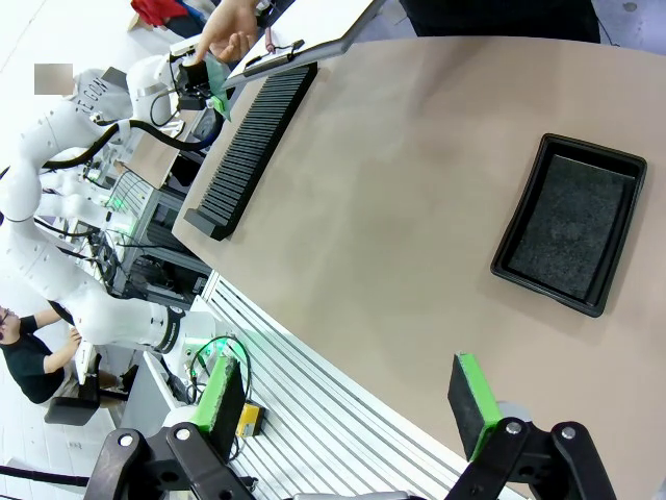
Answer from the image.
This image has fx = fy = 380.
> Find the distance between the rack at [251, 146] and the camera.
Depth: 0.840 m.
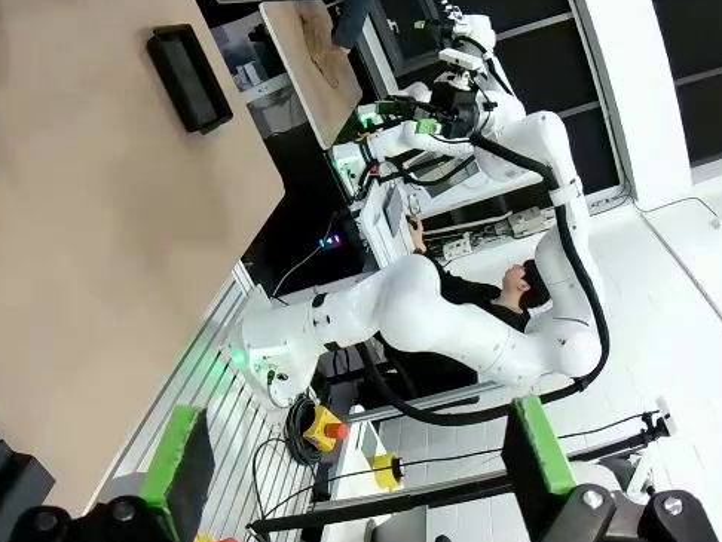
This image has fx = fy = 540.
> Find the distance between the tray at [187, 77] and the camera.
Depth: 0.829 m.
